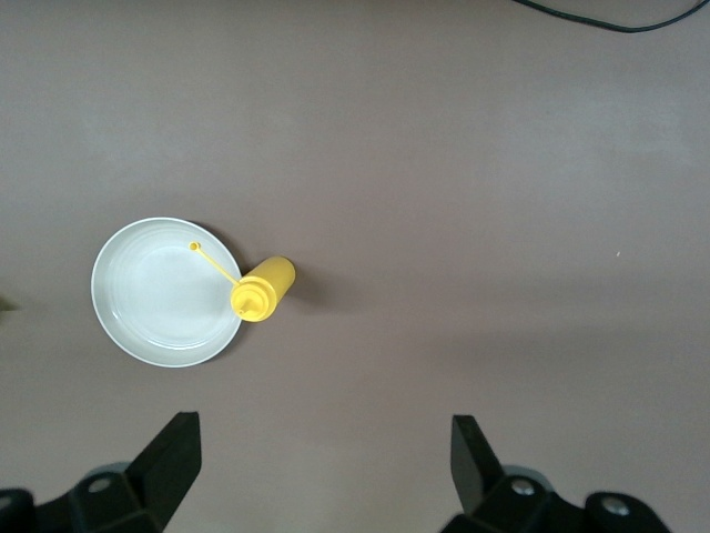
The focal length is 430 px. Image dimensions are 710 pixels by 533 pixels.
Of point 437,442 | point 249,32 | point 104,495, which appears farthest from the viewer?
point 437,442

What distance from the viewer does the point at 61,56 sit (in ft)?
1.714

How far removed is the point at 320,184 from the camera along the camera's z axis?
0.549 m

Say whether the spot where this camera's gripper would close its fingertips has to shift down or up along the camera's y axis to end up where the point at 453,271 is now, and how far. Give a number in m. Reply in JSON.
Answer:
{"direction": "up", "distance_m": 0.056}

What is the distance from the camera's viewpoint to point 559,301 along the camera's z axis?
573 mm

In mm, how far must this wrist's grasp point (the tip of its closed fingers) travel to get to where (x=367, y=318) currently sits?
415

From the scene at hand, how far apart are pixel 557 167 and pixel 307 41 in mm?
348

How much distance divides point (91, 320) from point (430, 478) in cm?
52.7

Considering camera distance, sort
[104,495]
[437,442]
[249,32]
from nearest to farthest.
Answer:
[104,495], [249,32], [437,442]

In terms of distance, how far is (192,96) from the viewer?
0.530 meters

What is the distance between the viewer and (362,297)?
1.880ft

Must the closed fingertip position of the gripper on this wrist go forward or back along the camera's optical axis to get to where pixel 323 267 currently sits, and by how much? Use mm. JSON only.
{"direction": "forward", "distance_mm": 403}

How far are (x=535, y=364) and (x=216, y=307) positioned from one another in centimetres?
44.0

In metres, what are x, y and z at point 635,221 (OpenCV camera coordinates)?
(0.361, -0.061, 0.554)

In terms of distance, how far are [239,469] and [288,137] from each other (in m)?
0.472

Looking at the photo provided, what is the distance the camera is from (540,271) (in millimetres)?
566

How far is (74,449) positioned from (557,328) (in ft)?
2.315

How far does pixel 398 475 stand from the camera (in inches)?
24.40

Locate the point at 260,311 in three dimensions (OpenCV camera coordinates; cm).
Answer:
(-9.7, 4.3, 42.8)

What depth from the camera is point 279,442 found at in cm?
61.2

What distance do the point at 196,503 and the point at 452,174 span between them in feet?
1.953

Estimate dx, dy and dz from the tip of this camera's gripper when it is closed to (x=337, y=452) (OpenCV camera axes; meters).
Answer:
(-0.018, 0.204, 0.450)

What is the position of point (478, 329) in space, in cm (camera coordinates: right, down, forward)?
(16.3, 8.2, 58.0)

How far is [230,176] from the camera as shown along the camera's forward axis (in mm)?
548

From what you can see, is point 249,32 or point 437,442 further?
point 437,442

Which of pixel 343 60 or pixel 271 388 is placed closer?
pixel 343 60

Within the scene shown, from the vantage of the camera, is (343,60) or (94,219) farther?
(94,219)
